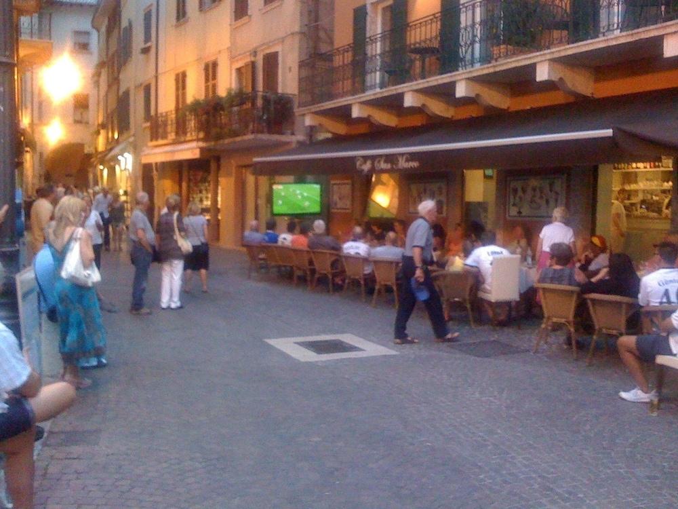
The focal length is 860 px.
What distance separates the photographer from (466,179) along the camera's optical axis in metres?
16.3

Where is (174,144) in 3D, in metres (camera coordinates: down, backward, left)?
(-3.54, -27.72, 5.29)

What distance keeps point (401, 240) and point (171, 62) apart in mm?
16790

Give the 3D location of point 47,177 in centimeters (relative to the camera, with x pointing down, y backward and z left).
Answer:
(-411, -4600, 1559)

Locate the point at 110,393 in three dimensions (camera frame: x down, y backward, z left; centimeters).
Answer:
(121, -749, 198)

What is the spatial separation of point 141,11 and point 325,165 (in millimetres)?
20343

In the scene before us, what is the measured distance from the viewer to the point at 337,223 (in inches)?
823

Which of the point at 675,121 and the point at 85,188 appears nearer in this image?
the point at 675,121

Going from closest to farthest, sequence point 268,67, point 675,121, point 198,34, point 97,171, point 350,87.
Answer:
point 675,121
point 350,87
point 268,67
point 198,34
point 97,171

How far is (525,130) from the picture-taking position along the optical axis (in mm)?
11633

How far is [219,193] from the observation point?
27.4m

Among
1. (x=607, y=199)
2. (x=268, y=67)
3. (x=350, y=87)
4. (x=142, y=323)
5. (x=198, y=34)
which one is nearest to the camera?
(x=142, y=323)

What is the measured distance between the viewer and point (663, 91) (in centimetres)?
1141

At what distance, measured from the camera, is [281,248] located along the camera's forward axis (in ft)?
51.5

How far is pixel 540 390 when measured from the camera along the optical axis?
305 inches

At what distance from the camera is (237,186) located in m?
25.6

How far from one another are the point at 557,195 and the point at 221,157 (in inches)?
588

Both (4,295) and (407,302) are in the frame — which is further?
(407,302)

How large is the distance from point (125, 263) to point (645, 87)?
41.0ft

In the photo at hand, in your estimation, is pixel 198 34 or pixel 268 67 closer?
pixel 268 67

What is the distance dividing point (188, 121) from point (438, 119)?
12.4 m

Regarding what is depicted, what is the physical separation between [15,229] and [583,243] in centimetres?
846

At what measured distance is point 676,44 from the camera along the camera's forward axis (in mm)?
10422
